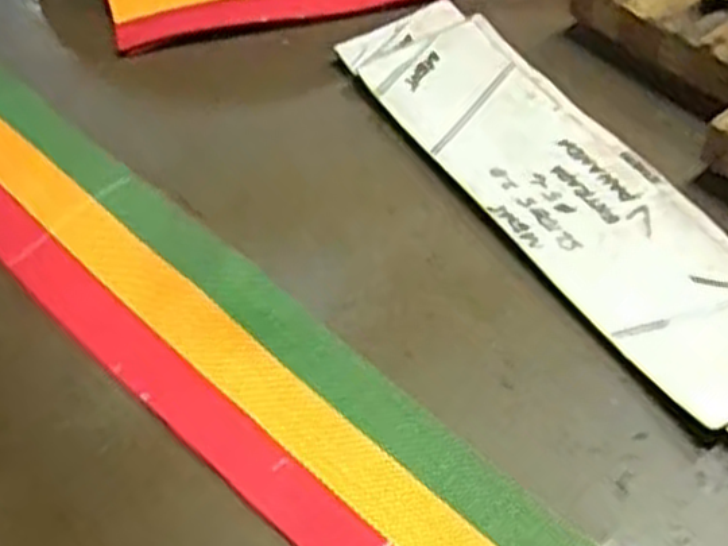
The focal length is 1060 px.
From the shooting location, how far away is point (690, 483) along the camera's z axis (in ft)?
1.357

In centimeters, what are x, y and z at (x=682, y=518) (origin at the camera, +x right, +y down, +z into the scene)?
(12.2, 9.4, 40.4)

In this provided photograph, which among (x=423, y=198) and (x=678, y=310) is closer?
(x=678, y=310)

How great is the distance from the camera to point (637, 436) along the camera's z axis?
1.404 feet

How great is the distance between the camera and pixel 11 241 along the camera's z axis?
1.637 feet

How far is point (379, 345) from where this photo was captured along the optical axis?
1.521 feet

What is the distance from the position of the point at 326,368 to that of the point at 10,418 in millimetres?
134

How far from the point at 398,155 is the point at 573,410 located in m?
0.161

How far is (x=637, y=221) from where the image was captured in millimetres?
493

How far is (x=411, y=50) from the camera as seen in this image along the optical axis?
0.571 meters

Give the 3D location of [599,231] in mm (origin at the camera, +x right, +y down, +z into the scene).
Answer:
(108, -19, 490)

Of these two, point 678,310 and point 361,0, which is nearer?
point 678,310

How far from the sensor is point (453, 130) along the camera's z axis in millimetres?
534

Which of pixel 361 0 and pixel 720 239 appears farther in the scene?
pixel 361 0

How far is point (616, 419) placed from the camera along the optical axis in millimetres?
432

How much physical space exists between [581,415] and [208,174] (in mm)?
225

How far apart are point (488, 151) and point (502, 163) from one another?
10 mm

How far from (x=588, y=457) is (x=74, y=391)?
214 millimetres

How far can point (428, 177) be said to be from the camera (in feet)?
1.696

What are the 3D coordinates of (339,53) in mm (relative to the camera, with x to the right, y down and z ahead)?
(-13, -117, 570)

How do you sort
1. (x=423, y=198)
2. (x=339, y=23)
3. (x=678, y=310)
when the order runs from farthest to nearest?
(x=339, y=23) → (x=423, y=198) → (x=678, y=310)

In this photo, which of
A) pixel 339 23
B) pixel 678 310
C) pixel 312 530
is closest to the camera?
pixel 312 530

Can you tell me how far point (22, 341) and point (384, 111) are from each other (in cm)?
21.4
